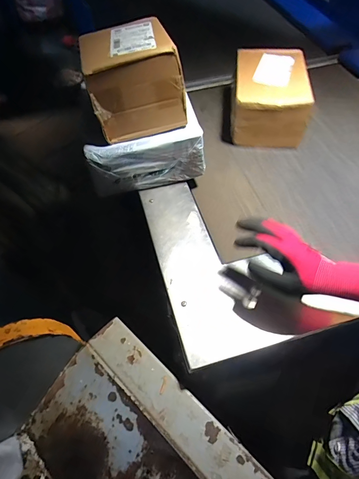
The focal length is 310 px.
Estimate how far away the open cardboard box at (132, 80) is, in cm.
57.9
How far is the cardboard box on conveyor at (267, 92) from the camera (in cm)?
78.1
